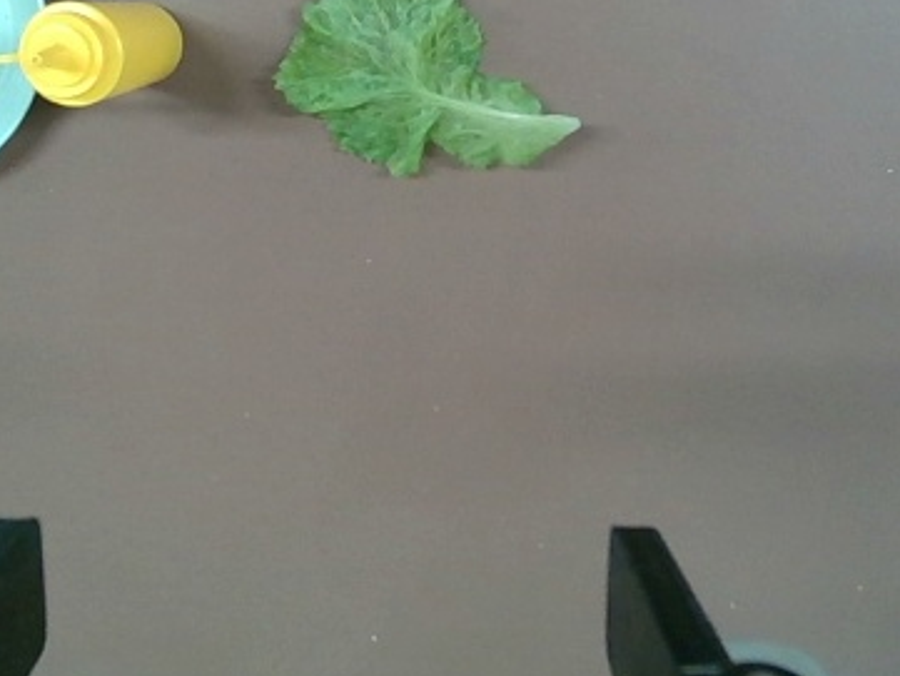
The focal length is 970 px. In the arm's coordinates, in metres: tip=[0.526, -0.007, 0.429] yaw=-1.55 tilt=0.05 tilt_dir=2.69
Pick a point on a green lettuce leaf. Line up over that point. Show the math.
Green lettuce leaf: pixel (382, 56)
Spot straight below the gripper: (388, 181)
Offset right in the picture ≈ -0.002 m
Offset up in the picture ≈ 0.076 m
Picture right, in the arm's axes = (cos(yaw), sin(yaw)) = (cos(-1.55), sin(-1.55)) = (0.021, -1.000)
Picture up, in the arm's axes = (-sin(yaw), cos(yaw)) = (1.000, 0.021)
Move = offset right · picture right + offset up · picture up = -0.002 · (0.021, -1.000) + 0.076 · (1.000, 0.021) = (0.076, 0.004) m
New position = tip + move = (0.526, -0.007) + (0.076, 0.004) = (0.602, -0.003) m
Length of the move = √(0.076² + 0.004²) = 0.076 m
Already lined up (within 0.02 m)? 0.076 ≥ 0.02, so no
